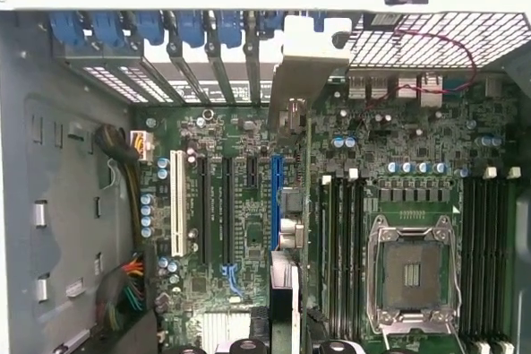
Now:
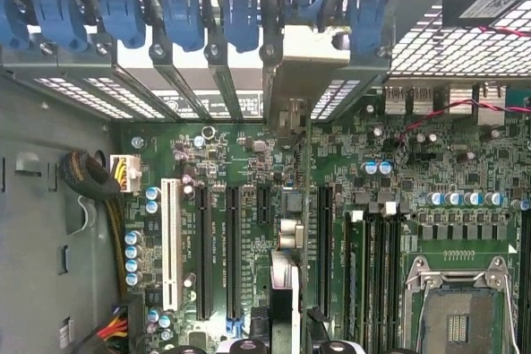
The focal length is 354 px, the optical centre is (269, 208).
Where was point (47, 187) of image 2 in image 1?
[86, 150]
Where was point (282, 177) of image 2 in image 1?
[267, 151]
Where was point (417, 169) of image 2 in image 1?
[377, 144]
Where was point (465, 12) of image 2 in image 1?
[373, 21]
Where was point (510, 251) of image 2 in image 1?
[454, 211]
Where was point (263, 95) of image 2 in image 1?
[250, 84]
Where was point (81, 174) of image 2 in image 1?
[112, 141]
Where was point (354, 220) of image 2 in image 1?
[324, 183]
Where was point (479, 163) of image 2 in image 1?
[428, 139]
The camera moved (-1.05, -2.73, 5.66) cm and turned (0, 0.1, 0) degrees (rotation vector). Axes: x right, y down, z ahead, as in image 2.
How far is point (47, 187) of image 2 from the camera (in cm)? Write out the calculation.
Match in image 1: (86, 150)
Lens distortion: small
Without the rotation = (86, 150) rotated by (0, -0.1, 0) degrees = (85, 150)
Disparity in x = 85 - 47 = 38 px
Pixels from centre = 85 - 269 = -184 px
Depth = (focal length * move right - pixels from centre * move ahead) / disparity = (354 * (-1.05) - (-184) * 5.66) / 38 = (-371.7 - (-1041.44)) / 38 = 669.74 / 38 = 17.6 cm
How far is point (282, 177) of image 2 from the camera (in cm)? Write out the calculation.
Match in image 1: (267, 151)
Lens distortion: small
Without the rotation = (267, 151) rotated by (0, -0.1, 0) degrees = (266, 151)
Disparity in y = 151 - 177 = -26 px
Pixels from centre = 151 - 208 = -57 px
Depth = (focal length * move down - pixels from centre * move ahead) / disparity = (354 * (-2.73) - (-57) * 5.66) / (-26) = (-966.42 - (-322.62)) / (-26) = -643.8 / (-26) = 24.8 cm
